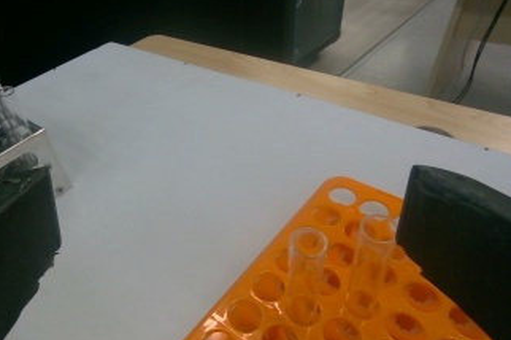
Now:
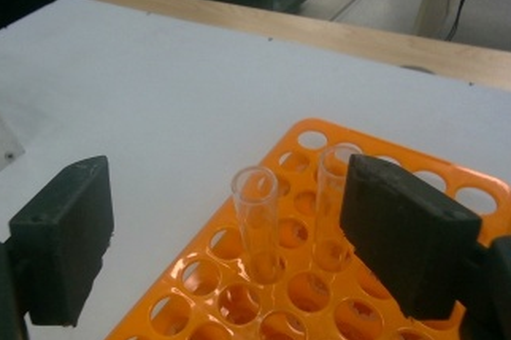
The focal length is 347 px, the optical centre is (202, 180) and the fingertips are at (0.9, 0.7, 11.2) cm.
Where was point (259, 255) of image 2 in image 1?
[298, 299]
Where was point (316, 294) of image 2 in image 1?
[346, 339]
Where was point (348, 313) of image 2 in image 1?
out of view
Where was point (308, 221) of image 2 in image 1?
[340, 271]
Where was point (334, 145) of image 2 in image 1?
[362, 202]
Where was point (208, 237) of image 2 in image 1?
[251, 280]
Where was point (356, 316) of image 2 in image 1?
out of view
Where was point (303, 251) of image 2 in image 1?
[336, 299]
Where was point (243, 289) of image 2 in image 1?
[280, 330]
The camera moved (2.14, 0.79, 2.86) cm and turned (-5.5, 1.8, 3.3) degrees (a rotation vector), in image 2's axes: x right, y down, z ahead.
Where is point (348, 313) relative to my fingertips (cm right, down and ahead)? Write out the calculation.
Match in image 1: out of view, so can't triangulate
Depth by eye: about 14.7 cm
Right of the camera = (x - centre x) * depth / focal length = (348 - 202) * 14.7 / 347 = 6.2 cm
Down from the camera = (y - centre y) * depth / focal length = (313 - 180) * 14.7 / 347 = 5.6 cm
From the fingertips = (right, down, depth) - fingertips = (6.2, 5.6, 14.7) - (0.9, 0.7, 11.2) = (5.3, 4.9, 3.5) cm
Between the fingers? no
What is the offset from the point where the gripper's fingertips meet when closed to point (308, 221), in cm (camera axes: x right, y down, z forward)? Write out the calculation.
Match in image 1: (340, 271)
Lens distortion: small
With the camera's turn undone = (340, 271) rotated by (5.5, -1.8, -3.3) degrees = (329, 228)
Disparity in x = 329 - 308 = 21 px
Pixels from centre = 329 - 202 = 127 px
Depth = (focal length * move right - pixels from centre * move ahead) / disparity = (347 * 2.14 - 127 * 2.86) / 21 = (742.58 - 363.22) / 21 = 379.36 / 21 = 18.1 cm
Right of the camera = (x - centre x) * depth / focal length = (308 - 202) * 18.1 / 347 = 5.5 cm
Down from the camera = (y - centre y) * depth / focal length = (221 - 180) * 18.1 / 347 = 2.1 cm
From the fingertips = (right, down, depth) - fingertips = (5.5, 2.1, 18.1) - (0.9, 0.7, 11.2) = (4.6, 1.4, 6.9) cm
Between the fingers? no
